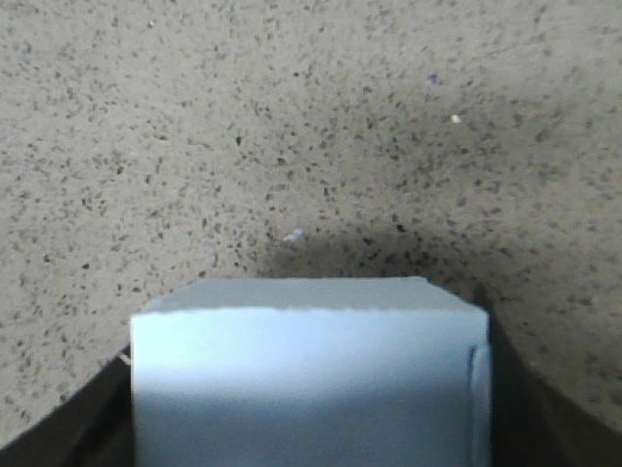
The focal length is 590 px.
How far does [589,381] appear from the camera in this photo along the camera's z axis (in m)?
0.176

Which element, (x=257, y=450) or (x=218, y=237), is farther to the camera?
(x=218, y=237)

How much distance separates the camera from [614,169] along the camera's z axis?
0.601 ft

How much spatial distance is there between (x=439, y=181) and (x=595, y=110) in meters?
0.053

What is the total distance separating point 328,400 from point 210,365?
0.066 ft

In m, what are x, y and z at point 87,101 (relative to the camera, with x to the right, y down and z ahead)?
(-0.078, -0.046, 0.201)

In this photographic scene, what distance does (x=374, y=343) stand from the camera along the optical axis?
96mm

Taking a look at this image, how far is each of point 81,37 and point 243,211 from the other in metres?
0.087

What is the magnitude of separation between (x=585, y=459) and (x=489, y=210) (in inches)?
4.71

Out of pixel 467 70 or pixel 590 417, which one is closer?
pixel 590 417

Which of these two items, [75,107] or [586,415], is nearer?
[586,415]

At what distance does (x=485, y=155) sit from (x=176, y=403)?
130mm

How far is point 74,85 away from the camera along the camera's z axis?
20.3 cm

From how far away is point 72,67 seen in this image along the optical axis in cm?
20.4

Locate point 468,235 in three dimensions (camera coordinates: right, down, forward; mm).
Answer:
(49, 1, 184)

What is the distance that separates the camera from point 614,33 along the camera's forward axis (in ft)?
0.620

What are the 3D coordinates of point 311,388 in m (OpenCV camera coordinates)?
(0.000, 0.025, 0.096)

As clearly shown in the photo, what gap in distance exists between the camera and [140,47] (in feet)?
0.665

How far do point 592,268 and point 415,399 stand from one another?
10.9 cm

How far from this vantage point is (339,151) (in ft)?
0.628

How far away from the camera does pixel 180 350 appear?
0.096m
